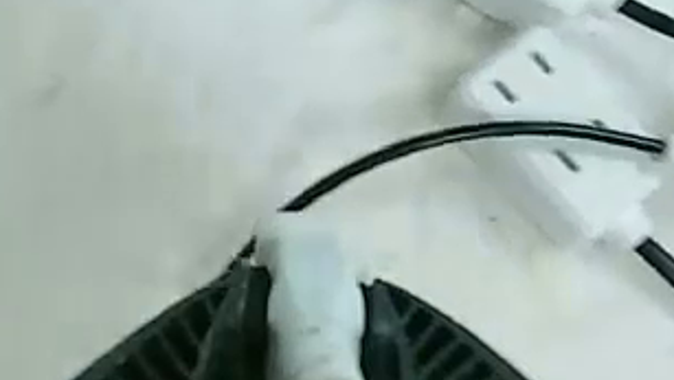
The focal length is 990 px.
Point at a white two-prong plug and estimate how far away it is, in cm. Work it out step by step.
Pixel: (306, 297)
Edge pixels: (270, 336), (366, 326)
Span in pixels = √((366 − 270)² + (336 − 326)²) = 97 px
Real span ≈ 1.3 cm
Depth = focal length × real span ÷ span in pixels = 990 × 1.3 ÷ 97 = 13.3 cm
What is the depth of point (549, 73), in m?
0.256
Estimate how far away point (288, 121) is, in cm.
25.3
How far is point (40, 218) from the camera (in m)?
0.241
